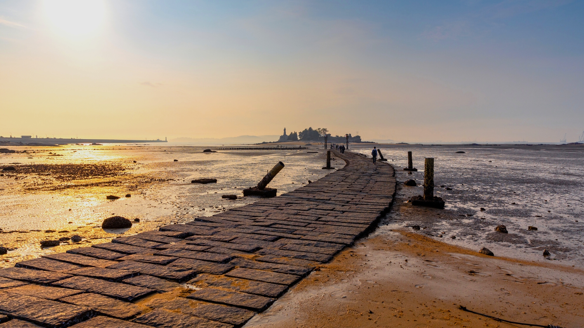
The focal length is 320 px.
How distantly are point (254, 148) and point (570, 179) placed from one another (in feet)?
205

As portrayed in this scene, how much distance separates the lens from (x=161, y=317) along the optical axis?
294 centimetres

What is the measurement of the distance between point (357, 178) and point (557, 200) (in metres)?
7.25

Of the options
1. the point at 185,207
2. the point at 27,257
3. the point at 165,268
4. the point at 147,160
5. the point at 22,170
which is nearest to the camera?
the point at 165,268

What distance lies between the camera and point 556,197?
37.0ft

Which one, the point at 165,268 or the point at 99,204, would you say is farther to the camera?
the point at 99,204

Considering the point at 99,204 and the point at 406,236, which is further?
the point at 99,204

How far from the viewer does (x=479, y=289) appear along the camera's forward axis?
3775 millimetres

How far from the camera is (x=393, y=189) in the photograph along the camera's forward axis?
11.5 m

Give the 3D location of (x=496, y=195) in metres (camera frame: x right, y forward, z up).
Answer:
(7.51, 11.77, -1.16)

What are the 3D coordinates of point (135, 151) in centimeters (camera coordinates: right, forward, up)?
(-3006, 6178, 243)

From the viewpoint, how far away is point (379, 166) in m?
21.8

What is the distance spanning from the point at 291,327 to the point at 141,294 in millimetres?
1632

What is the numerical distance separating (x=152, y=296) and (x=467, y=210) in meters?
8.68

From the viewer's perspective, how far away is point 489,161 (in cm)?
3197

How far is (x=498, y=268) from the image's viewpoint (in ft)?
15.1

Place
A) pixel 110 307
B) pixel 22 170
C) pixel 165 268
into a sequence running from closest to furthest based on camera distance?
pixel 110 307 < pixel 165 268 < pixel 22 170

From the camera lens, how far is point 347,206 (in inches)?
332

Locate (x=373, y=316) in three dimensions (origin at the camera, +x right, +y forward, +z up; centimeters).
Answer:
(79, 312, -148)

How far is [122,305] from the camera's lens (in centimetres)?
313

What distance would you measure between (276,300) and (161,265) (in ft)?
5.74

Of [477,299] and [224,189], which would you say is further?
[224,189]

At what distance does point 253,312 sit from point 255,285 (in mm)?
570
